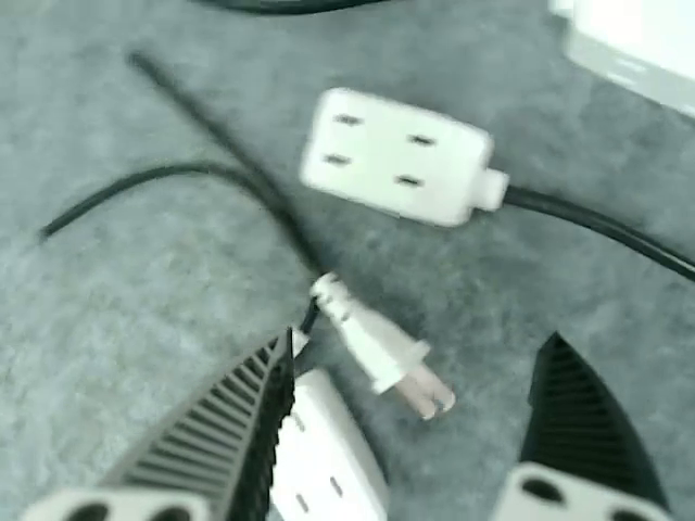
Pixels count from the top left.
Of the loose two-prong plug at 380,352 and pixel 9,458, the camera is closer to the loose two-prong plug at 380,352.
Of pixel 129,264 and pixel 359,497, the camera is closer to pixel 359,497.
Of the white outlet socket at 396,157 and pixel 316,265, the camera is closer to the white outlet socket at 396,157.
Of pixel 427,90 and pixel 474,166, the camera is closer to pixel 474,166.
From where the picture was taken, pixel 594,315 is about 14.7 centimeters away.
The distance from pixel 474,166 to pixel 359,497 is 10.1 centimeters.
